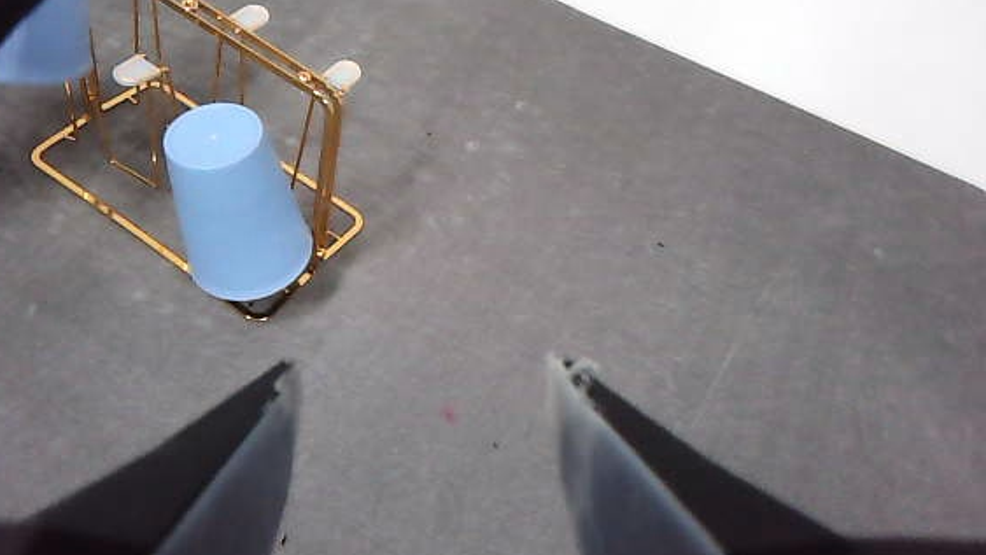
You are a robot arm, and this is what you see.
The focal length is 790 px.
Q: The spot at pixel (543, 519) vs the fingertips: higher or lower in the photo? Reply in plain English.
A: The spot at pixel (543, 519) is lower in the photo.
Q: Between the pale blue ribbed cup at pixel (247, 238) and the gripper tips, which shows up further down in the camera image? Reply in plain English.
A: In the camera image, the gripper tips appear further down.
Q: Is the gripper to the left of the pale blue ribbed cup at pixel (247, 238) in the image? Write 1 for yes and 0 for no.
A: 0
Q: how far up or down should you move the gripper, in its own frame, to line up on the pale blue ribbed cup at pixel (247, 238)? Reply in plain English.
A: The up/down move of the end effector in its own frame that lines it up with the pale blue ribbed cup at pixel (247, 238) is 10 cm down.
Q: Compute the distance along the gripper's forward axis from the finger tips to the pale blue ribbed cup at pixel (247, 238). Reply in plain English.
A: Measured along the approach axis, the fingertips are short of the pale blue ribbed cup at pixel (247, 238) by 31 cm.
